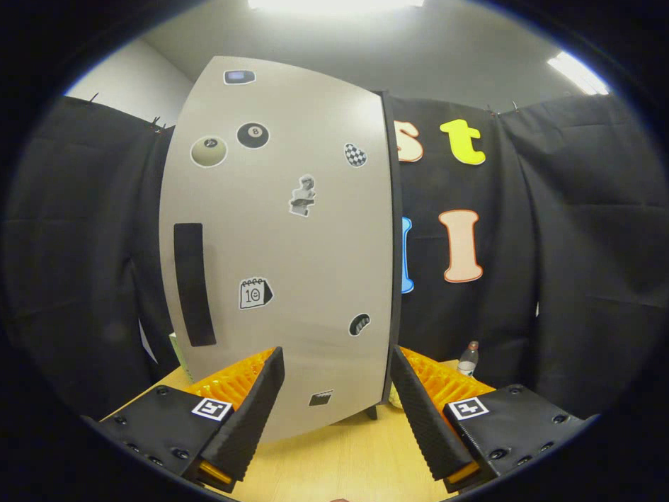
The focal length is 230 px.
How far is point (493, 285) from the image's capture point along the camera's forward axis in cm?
71.1

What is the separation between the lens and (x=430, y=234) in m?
0.750

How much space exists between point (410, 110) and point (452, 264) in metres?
0.731

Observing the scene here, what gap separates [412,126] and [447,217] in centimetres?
43.9

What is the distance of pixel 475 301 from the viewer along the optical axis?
0.727 metres

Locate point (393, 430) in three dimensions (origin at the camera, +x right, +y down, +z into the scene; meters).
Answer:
(0.144, 0.518, 0.396)

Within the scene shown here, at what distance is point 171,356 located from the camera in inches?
27.50

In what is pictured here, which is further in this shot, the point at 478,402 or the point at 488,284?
the point at 488,284

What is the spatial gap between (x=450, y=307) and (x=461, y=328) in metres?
0.117

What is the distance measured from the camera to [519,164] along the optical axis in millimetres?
682

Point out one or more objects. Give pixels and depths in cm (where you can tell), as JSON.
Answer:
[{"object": "shoe cabinet", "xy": [279, 243]}, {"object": "small bottle", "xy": [468, 358], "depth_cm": 49.8}, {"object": "wooden desk", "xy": [336, 463]}, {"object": "dark vertical handle strip", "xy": [193, 282]}]

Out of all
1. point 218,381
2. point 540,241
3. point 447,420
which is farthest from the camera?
point 540,241

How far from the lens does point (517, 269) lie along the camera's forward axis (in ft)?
2.262

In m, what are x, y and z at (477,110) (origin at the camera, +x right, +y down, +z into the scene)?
(0.656, -0.771, 0.728)

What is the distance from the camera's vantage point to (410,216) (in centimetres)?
75.6

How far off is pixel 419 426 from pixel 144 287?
101.9cm

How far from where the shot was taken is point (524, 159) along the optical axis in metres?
0.657

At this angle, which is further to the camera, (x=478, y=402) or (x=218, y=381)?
(x=218, y=381)
